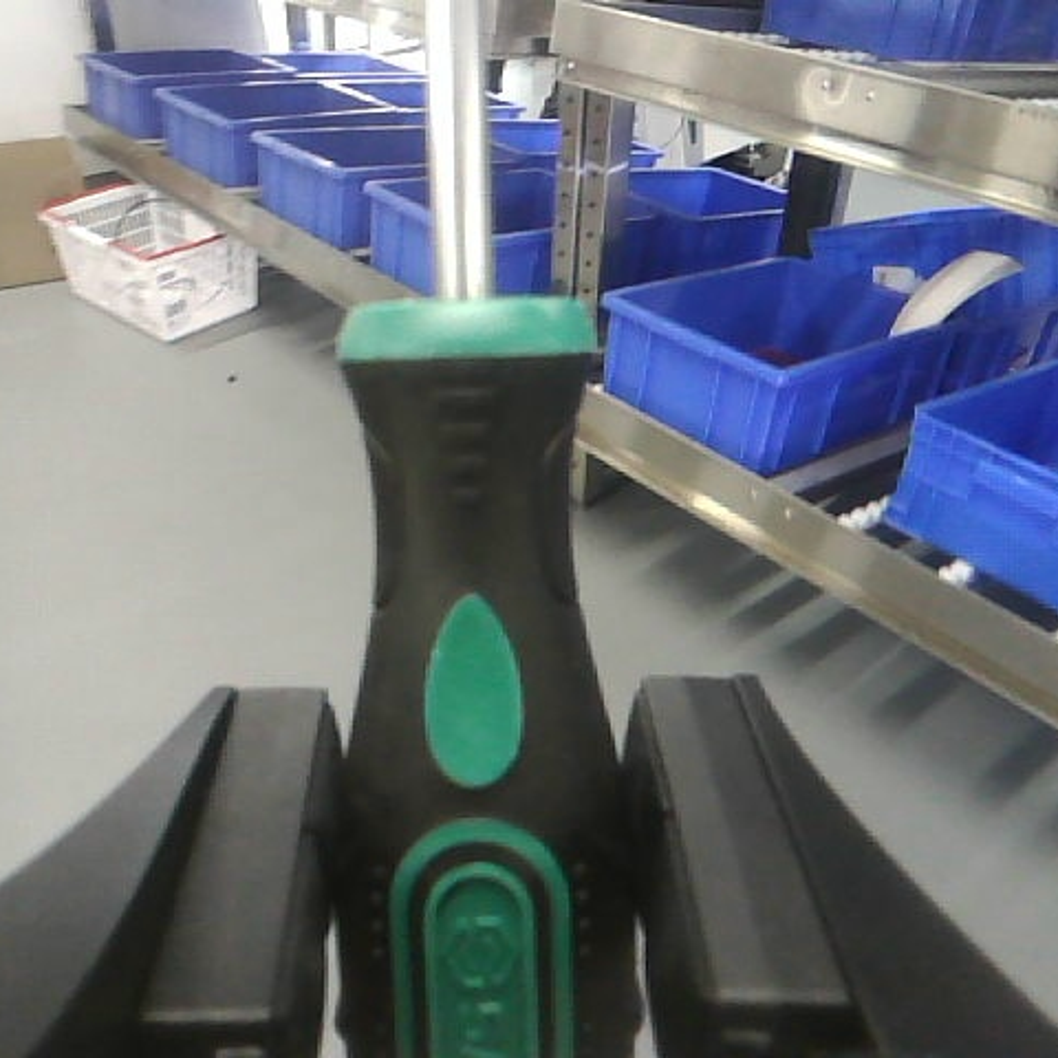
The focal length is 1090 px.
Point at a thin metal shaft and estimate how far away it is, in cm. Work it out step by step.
Position in the image: (457, 137)
Opposite edges: (428, 150), (485, 147)
Size in the image = √((485 − 428)² + (150 − 147)²) = 57 px
Real size ≈ 1.2 cm
Distance from the camera = focal length × real size / size in the image = 1090 × 1.2 / 57 = 22.9 cm
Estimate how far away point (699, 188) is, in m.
2.475
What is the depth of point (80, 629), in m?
1.767
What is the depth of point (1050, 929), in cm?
132.7
